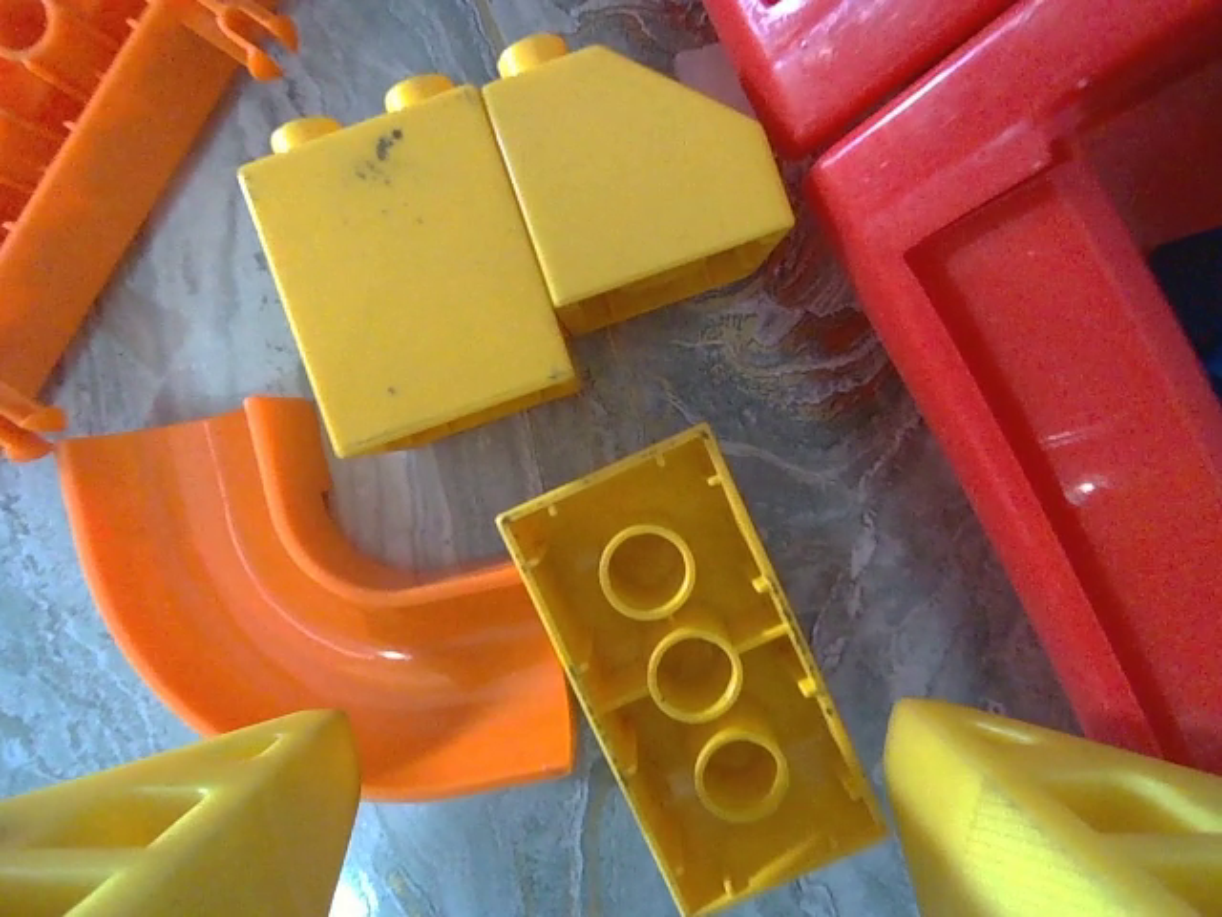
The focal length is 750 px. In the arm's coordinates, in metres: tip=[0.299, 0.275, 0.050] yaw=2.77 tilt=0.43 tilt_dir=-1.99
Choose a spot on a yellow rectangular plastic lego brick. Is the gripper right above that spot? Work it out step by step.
Yellow rectangular plastic lego brick: pixel (642, 562)
Spot straight below the gripper: (620, 714)
Offset right in the image: about 0.004 m
Offset up in the image: about 0.021 m
Image right, in the arm's axes = (cos(yaw), sin(yaw)) = (cos(2.77), sin(2.77)) = (-0.932, 0.363)
Image up, in the arm's axes = (-sin(yaw), cos(yaw)) = (-0.363, -0.932)
Move = offset right * image right + offset up * image up = 0.004 * (-0.932, 0.363) + 0.021 * (-0.363, -0.932) = (-0.011, -0.018) m
New position = tip + move = (0.299, 0.275) + (-0.011, -0.018) = (0.288, 0.257) m
Length of the move = sqrt((-0.011)^2 + (-0.018)^2) = 0.021 m
Lined up (within 0.02 m)? 0.021 >= 0.02, so no
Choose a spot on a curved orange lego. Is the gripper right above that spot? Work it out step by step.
Curved orange lego: pixel (243, 606)
Spot straight below the gripper: (620, 714)
Offset right in the image: about -0.058 m
Offset up in the image: about 0.014 m
Image right, in the arm's axes = (cos(yaw), sin(yaw)) = (cos(2.77), sin(2.77)) = (-0.932, 0.363)
Image up, in the arm's axes = (-sin(yaw), cos(yaw)) = (-0.363, -0.932)
Move = offset right * image right + offset up * image up = -0.058 * (-0.932, 0.363) + 0.014 * (-0.363, -0.932) = (0.049, -0.034) m
New position = tip + move = (0.299, 0.275) + (0.049, -0.034) = (0.348, 0.241) m
Length of the move = sqrt(0.049^2 + (-0.034)^2) = 0.060 m
Lined up (within 0.02 m)? 0.060 >= 0.02, so no
